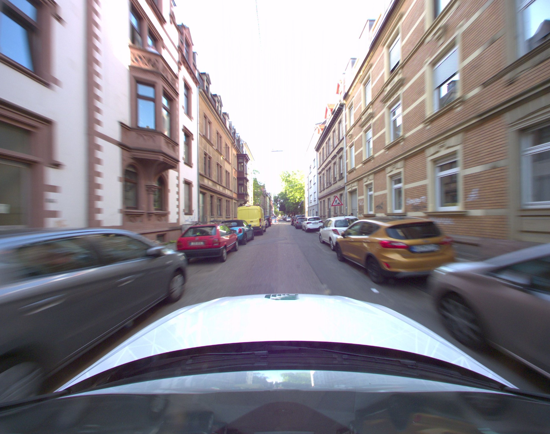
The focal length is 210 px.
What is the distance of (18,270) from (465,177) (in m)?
9.44

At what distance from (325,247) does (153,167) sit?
29.0 ft

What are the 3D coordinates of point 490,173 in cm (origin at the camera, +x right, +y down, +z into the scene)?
(586, -116, 571)

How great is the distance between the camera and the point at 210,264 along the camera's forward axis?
6948 millimetres

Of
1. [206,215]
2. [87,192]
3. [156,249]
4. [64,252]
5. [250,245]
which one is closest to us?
[64,252]

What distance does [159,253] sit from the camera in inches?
131

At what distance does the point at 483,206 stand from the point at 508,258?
17.9 ft

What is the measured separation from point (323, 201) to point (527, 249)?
1032 inches

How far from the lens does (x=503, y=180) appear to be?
5378 millimetres

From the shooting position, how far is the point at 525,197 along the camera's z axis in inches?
201

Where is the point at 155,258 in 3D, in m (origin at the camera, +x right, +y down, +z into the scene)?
(-2.00, 0.68, 3.35)

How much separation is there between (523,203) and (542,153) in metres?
1.28

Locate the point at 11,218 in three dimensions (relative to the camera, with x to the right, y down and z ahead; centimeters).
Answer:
(-702, 7, 541)

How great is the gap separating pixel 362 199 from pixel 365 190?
2.54 feet

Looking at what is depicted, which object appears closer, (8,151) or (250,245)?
(8,151)

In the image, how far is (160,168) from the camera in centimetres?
970

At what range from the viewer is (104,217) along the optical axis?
7.10 m

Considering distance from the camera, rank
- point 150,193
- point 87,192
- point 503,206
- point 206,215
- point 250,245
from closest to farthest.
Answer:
point 503,206, point 87,192, point 150,193, point 250,245, point 206,215

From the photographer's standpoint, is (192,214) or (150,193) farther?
(192,214)

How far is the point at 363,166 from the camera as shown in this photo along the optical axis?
47.1 feet

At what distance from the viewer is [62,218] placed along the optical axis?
5886 millimetres

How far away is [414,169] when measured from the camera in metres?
8.91

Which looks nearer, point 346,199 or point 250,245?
point 250,245
